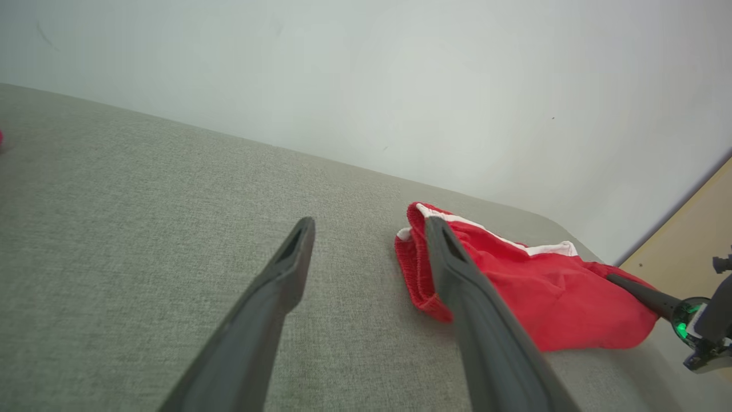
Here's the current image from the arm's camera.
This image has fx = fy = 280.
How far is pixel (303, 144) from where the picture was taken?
54.3 centimeters.
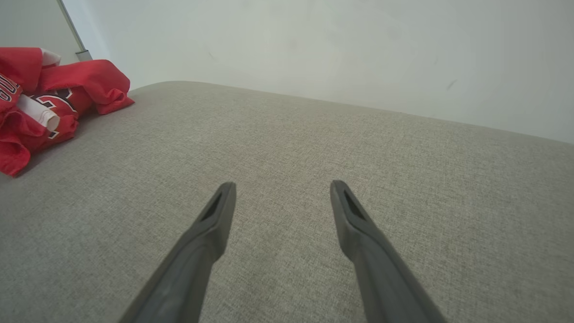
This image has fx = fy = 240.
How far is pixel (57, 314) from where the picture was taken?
13.0 centimeters.
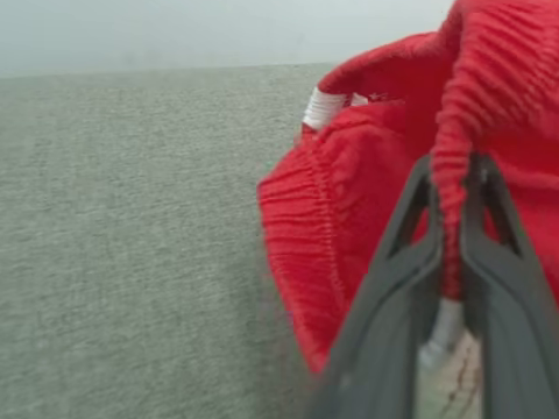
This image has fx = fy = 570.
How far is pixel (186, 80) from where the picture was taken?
29.5 centimeters.
